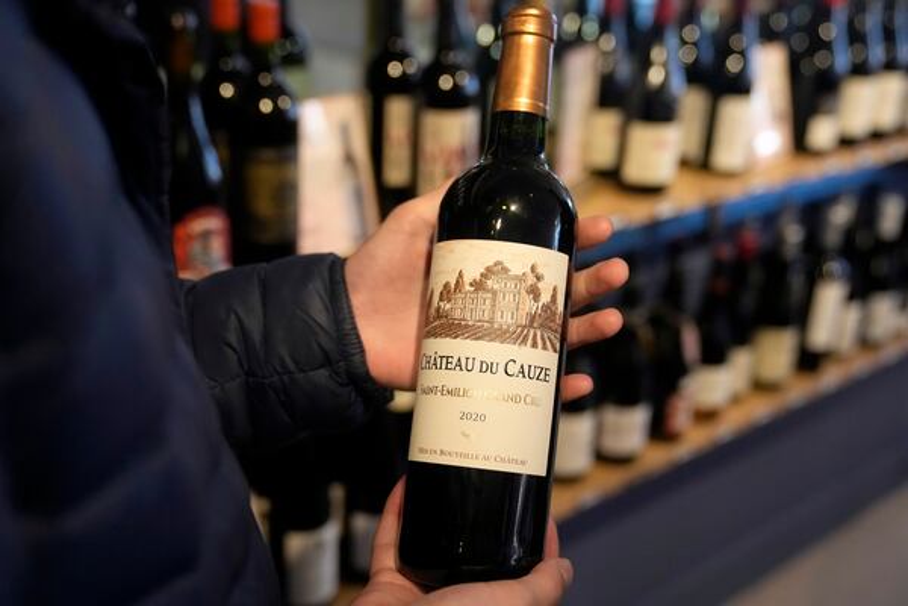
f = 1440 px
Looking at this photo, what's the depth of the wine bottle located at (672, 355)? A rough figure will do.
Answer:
I'd estimate 212 centimetres.
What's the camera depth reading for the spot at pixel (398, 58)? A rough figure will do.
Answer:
I'd say 160 centimetres.
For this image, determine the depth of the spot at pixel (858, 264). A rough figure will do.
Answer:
I'd say 264 centimetres.
